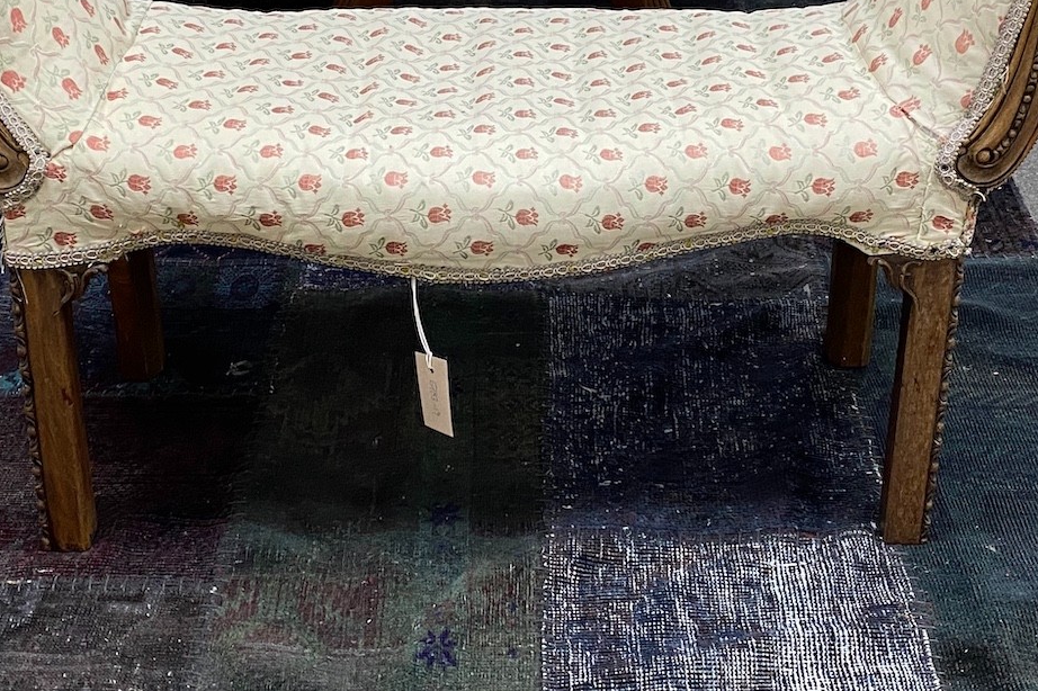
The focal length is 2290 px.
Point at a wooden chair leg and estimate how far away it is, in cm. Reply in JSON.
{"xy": [918, 394], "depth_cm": 206.5}
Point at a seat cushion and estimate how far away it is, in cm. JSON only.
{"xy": [488, 141], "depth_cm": 198.3}
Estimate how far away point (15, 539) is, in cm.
213.0
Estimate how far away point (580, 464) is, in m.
2.232
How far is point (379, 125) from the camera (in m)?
2.005
